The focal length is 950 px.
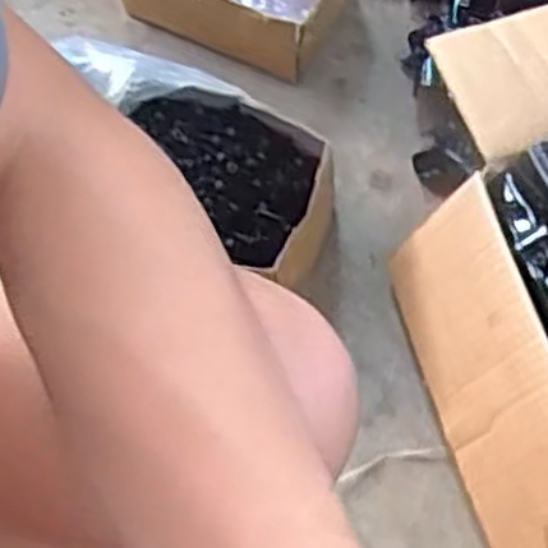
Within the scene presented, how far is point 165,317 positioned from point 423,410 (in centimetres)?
51.4

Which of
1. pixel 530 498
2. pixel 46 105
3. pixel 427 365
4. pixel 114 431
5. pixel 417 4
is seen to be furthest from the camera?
pixel 417 4

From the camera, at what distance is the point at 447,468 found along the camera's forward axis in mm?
763

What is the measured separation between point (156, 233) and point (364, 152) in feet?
2.010

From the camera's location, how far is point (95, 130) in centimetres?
33.1

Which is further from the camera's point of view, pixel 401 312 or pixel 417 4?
pixel 417 4

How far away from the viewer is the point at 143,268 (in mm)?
301

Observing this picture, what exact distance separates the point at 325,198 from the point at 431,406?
20.4 cm

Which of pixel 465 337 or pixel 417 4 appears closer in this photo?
pixel 465 337

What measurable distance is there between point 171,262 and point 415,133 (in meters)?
0.625

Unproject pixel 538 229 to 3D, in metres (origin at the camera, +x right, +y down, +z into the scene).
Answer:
(0.199, -0.033, 0.705)

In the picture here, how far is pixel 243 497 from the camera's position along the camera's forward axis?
26.8 cm

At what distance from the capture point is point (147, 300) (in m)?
0.297

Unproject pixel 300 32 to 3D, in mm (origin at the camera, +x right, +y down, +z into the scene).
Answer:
(24, -218, 843)

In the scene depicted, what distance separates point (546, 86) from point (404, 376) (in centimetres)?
26.5

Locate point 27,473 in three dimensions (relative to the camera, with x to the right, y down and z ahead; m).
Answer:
(-0.093, 0.075, 0.375)

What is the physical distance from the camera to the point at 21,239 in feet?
1.043

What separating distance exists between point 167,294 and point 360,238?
578 mm

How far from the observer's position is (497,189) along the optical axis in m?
0.734

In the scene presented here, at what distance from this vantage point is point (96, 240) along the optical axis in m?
0.303

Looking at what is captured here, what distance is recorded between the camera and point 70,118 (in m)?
0.330

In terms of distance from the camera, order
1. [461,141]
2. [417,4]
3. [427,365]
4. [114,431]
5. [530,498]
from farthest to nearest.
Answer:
[417,4], [461,141], [427,365], [530,498], [114,431]

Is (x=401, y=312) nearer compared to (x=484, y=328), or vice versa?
(x=484, y=328)
